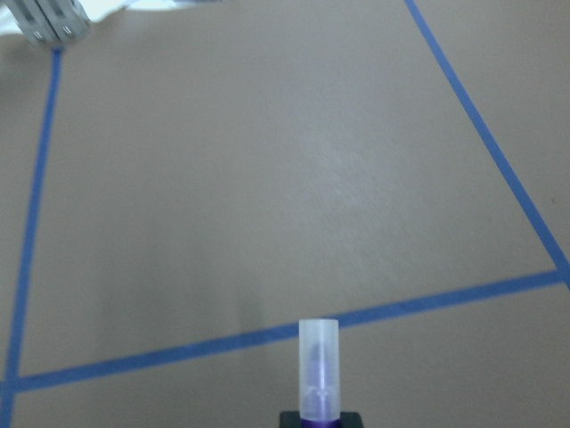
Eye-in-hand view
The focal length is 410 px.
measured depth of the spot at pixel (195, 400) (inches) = 10.5
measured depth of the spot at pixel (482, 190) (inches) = 13.3
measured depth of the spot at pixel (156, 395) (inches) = 10.7
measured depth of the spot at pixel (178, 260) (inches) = 12.8
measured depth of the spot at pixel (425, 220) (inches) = 12.8
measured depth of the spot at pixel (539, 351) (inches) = 10.5
